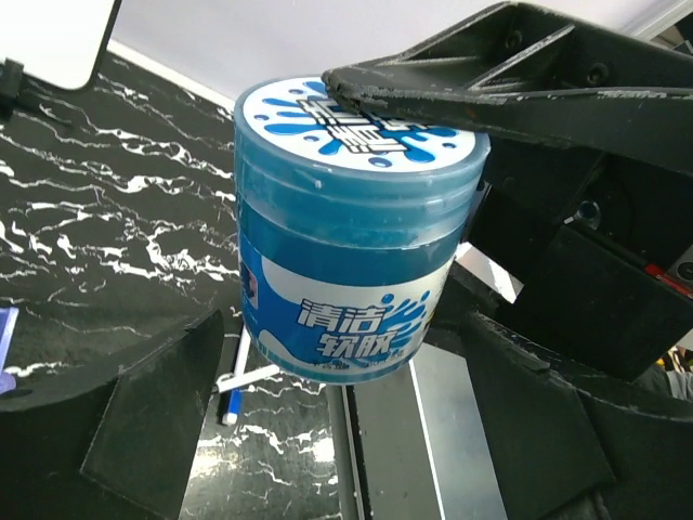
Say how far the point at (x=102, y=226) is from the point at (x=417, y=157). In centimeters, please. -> 39.4cm.
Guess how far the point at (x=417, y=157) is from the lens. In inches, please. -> 3.6in.
